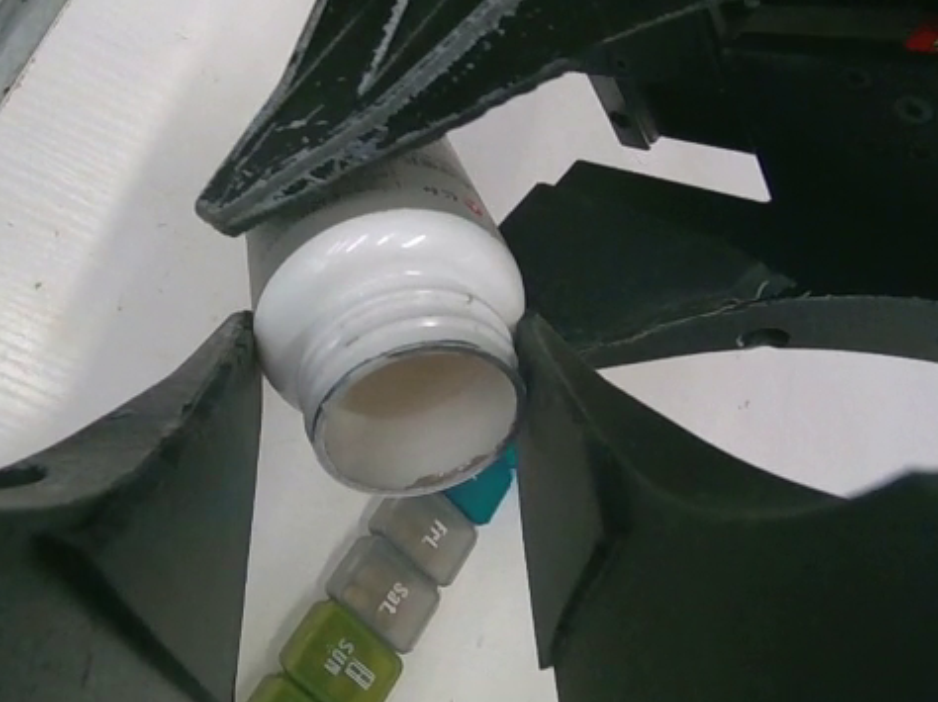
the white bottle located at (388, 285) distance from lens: 4.9 inches
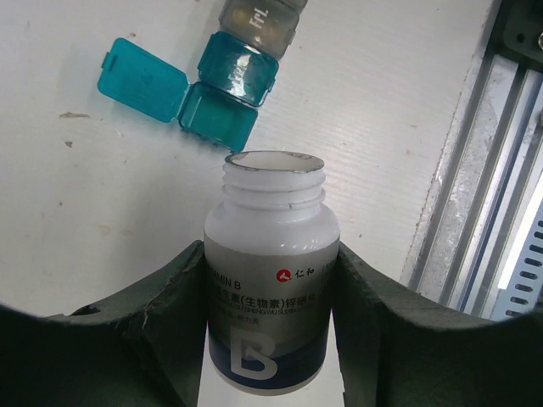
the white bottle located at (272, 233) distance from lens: 4.1 inches
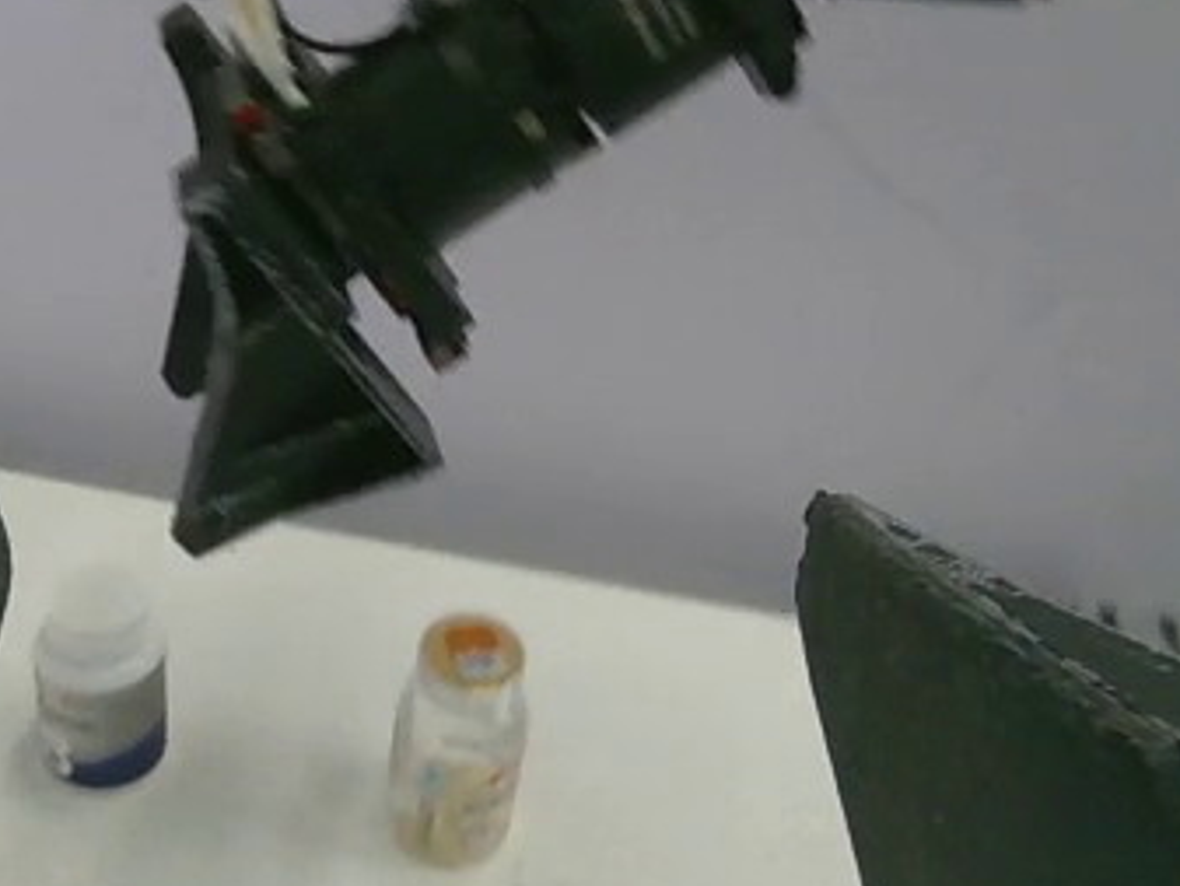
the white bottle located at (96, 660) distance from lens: 20.0 inches
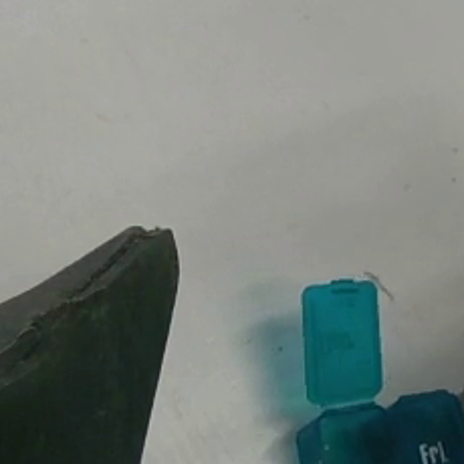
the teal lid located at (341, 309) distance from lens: 10.4 inches
